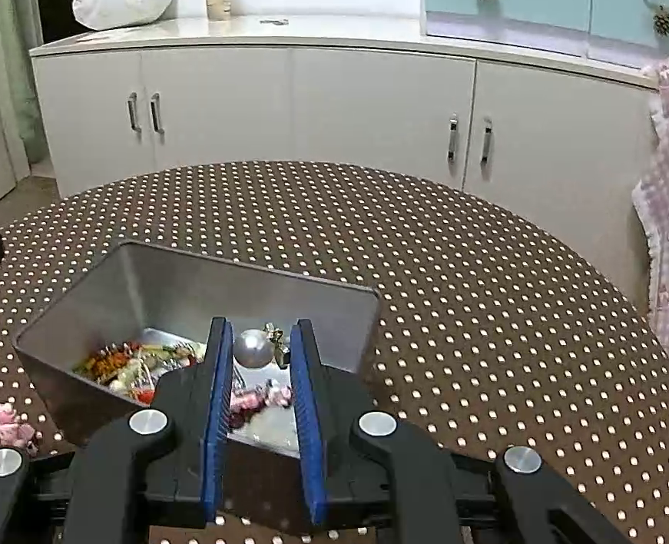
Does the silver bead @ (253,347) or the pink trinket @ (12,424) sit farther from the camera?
The pink trinket
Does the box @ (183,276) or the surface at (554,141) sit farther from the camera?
The surface at (554,141)
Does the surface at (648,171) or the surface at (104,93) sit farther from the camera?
The surface at (104,93)
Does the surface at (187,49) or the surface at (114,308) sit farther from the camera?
The surface at (187,49)
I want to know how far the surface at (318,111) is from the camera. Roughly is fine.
96 cm
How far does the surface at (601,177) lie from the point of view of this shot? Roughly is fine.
88 cm
